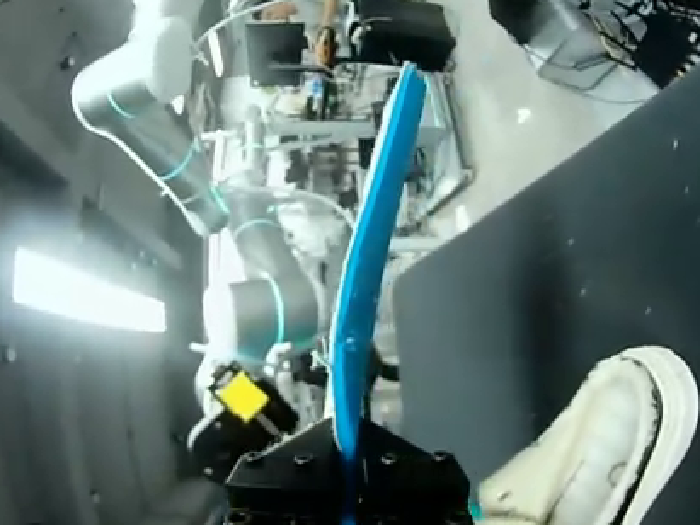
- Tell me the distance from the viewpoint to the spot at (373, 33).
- Maybe 69 inches.
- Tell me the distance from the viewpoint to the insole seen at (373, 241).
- Maybe 4 inches.
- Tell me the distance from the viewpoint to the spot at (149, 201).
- Maybe 151 inches.
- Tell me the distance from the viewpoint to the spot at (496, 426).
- Maybe 14 inches.
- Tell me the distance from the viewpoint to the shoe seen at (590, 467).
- Maybe 8 inches.
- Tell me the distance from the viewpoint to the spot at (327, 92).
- Maybe 90 inches.
